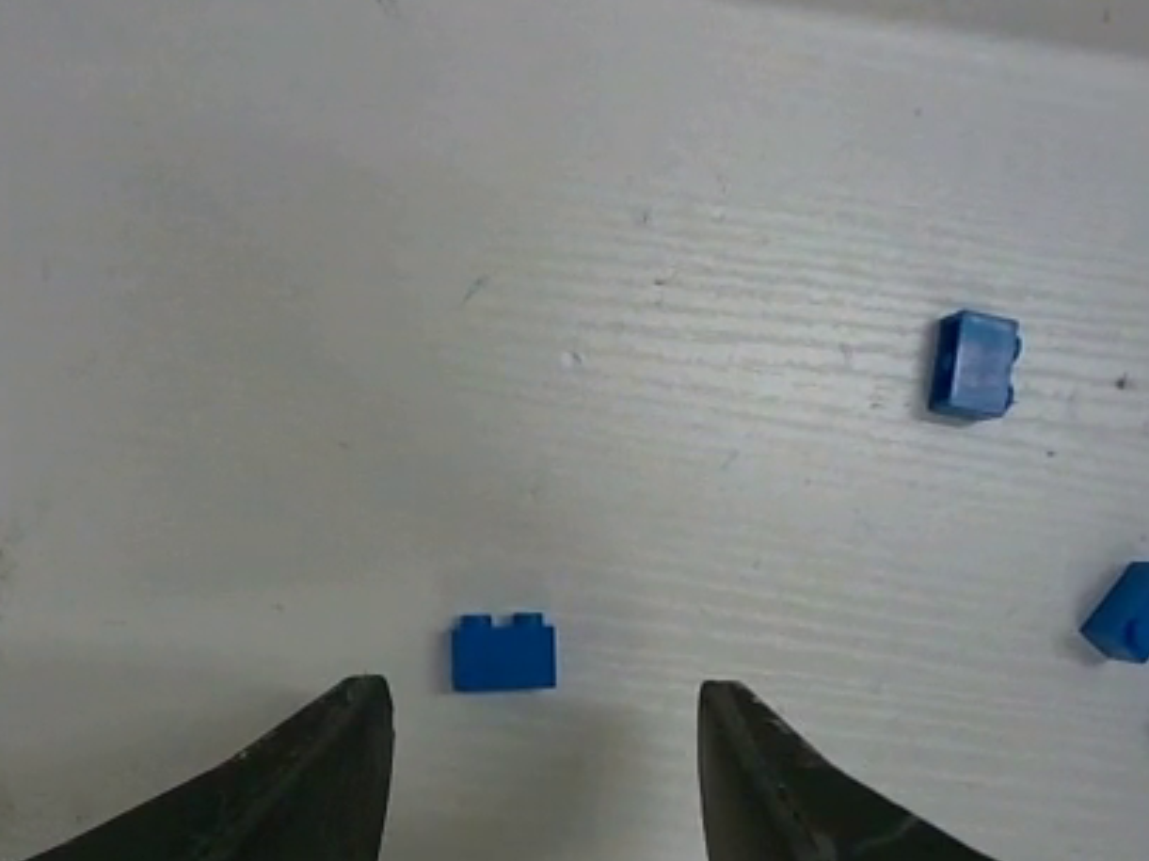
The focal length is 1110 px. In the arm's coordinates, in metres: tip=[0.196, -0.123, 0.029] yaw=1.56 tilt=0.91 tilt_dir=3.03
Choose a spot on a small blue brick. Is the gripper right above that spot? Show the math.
Small blue brick: at (1133, 622)
Spot straight below the gripper: (547, 691)
Error right in the picture ≈ 0.095 m
Error up in the picture ≈ 0.009 m
Picture right, in the arm's axes = (cos(yaw), sin(yaw)) = (cos(1.56), sin(1.56)) = (0.011, 1.000)
Picture up, in the arm's axes = (-sin(yaw), cos(yaw)) = (-1.000, 0.011)
Move = error right * picture right + error up * picture up = 0.095 * (0.011, 1.000) + 0.009 * (-1.000, 0.011) = (-0.008, 0.095) m
Target = tip + move = (0.196, -0.123) + (-0.008, 0.095) = (0.188, -0.028) m
Length of the move = sqrt((-0.008)^2 + 0.095^2) = 0.095 m
Lined up (within 0.02 m)? 0.095 >= 0.02, so no
